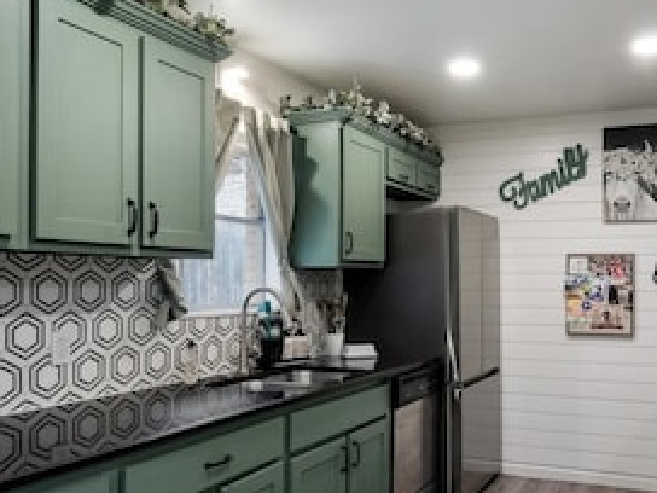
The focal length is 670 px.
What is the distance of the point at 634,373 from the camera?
429 cm

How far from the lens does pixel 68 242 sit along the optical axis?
2252mm

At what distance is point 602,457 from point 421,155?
8.18 ft

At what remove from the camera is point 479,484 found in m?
4.19

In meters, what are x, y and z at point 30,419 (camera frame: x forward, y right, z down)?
(2.30, -0.95, 0.57)

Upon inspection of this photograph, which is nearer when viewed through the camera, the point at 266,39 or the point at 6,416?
the point at 6,416

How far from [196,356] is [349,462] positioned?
0.87 m

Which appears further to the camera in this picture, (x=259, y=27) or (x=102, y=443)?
(x=259, y=27)

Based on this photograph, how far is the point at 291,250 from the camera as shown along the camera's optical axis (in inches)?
151

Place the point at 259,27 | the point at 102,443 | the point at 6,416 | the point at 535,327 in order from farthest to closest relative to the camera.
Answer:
the point at 535,327
the point at 259,27
the point at 6,416
the point at 102,443

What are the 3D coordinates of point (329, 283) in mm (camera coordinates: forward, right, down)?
(4268, 32, 248)

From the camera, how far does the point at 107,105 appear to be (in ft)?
7.83

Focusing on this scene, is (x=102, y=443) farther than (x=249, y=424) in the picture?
No

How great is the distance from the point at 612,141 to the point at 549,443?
2.20m

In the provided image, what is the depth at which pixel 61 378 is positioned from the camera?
2.55 meters

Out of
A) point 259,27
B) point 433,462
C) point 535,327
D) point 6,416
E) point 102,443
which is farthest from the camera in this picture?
point 535,327

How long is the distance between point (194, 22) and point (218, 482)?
174 cm

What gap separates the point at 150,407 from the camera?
2519 mm

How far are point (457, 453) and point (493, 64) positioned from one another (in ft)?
7.55

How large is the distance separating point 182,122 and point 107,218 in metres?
0.54

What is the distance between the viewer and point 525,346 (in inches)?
185

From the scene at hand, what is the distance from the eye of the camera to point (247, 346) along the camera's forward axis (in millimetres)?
3535

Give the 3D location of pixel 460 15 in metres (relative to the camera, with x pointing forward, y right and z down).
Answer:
(3.06, 0.62, -1.05)
